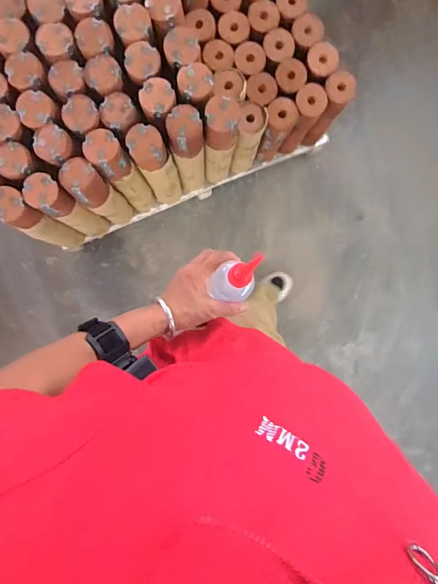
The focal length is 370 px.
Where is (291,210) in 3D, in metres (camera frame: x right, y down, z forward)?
(0.265, -0.298, 1.352)

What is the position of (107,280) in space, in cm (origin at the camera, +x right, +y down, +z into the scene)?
(-40.2, -4.0, 133.3)

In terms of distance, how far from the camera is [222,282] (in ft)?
1.616

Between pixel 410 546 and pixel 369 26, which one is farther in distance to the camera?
pixel 369 26

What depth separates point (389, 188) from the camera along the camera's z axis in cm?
140.8

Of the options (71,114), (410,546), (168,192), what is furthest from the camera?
(168,192)

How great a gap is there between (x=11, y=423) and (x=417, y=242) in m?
1.537

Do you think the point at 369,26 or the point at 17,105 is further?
the point at 369,26

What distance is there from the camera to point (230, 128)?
83.6 centimetres

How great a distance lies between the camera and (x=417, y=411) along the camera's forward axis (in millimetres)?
1426

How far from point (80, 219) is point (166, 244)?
13.96 inches

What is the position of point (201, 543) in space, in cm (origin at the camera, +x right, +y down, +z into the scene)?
(-0.7, 10.6, 15.6)

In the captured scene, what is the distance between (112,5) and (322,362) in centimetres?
123.4

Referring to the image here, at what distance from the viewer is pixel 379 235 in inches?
53.64

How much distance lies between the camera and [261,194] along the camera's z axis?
53.85 inches

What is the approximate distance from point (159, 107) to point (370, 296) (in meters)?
0.996

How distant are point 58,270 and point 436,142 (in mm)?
1485

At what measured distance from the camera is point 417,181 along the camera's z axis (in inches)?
55.51

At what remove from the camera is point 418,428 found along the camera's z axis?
1.422 meters

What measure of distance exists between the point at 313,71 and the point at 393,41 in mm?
788

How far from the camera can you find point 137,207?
1.184 meters

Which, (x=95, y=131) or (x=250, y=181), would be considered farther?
(x=250, y=181)

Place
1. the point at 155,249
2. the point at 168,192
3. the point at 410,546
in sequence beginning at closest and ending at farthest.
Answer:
the point at 410,546
the point at 168,192
the point at 155,249
